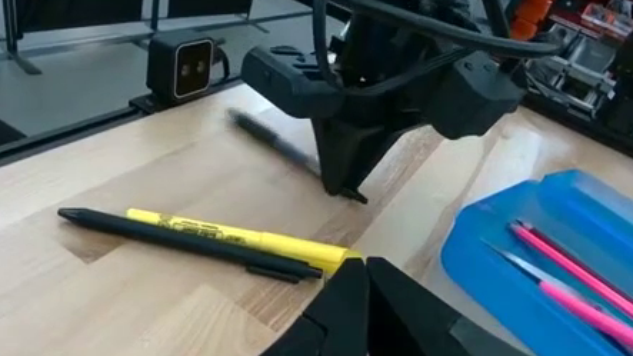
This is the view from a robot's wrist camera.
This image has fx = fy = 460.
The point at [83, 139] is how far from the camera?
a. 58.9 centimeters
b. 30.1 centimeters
b
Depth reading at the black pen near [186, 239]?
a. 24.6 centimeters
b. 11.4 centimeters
a
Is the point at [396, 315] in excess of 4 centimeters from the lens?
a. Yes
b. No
a
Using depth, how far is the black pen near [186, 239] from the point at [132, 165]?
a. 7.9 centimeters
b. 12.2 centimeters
a
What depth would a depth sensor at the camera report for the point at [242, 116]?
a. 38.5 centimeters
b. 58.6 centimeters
a
